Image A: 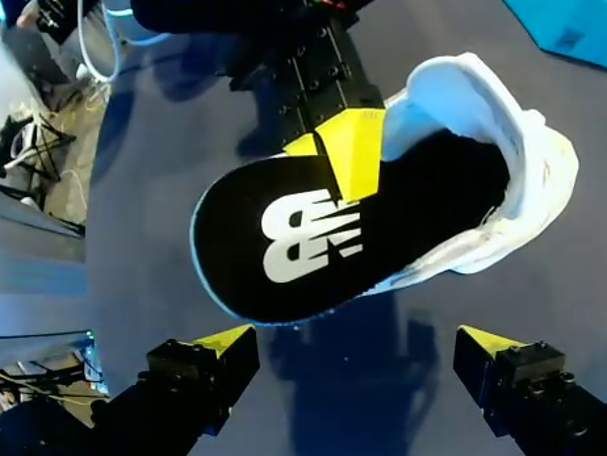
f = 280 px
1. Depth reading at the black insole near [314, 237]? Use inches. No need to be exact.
Roughly 4 inches.
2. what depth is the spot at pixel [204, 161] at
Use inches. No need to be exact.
Roughly 10 inches.
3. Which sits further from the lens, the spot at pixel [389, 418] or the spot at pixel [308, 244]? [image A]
The spot at pixel [389, 418].
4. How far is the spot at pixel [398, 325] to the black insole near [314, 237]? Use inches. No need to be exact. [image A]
Roughly 5 inches.
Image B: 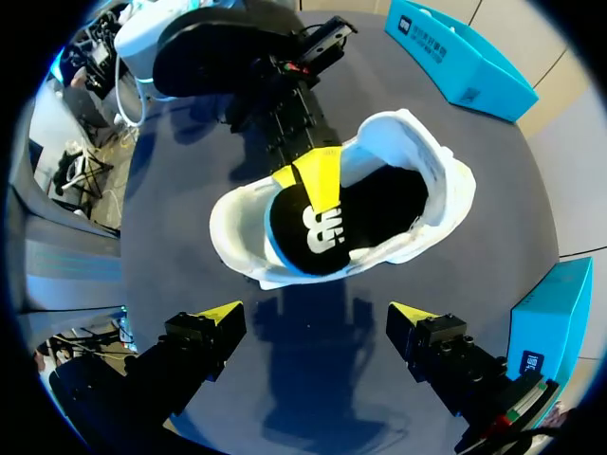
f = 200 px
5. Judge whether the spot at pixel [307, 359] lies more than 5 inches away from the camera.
Yes.
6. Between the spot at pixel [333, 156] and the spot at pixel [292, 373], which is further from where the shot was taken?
The spot at pixel [292, 373].
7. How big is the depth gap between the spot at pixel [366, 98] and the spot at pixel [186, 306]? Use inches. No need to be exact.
Roughly 2 inches.
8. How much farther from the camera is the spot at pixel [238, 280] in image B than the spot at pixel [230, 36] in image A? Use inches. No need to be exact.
3 inches.
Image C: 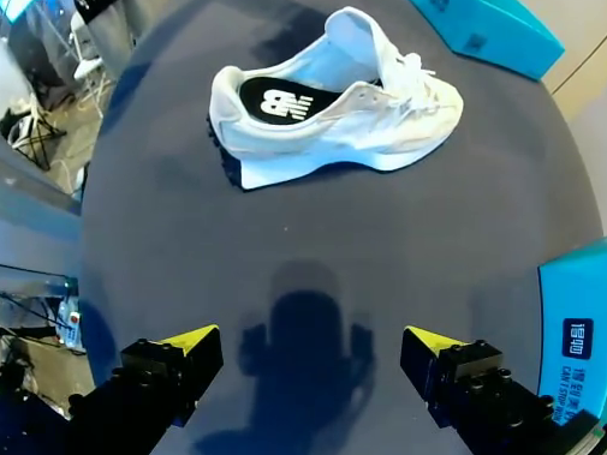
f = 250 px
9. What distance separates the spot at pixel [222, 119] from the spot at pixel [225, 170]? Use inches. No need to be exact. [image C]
Roughly 4 inches.
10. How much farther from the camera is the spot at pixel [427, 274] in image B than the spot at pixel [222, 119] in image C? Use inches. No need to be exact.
1 inch.
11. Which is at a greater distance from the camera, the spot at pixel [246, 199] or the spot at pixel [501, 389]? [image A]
The spot at pixel [246, 199].
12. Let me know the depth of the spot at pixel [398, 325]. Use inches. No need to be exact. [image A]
Roughly 8 inches.
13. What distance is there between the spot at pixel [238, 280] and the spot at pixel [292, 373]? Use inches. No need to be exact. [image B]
Roughly 5 inches.
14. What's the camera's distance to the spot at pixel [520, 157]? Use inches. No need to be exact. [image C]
Roughly 11 inches.
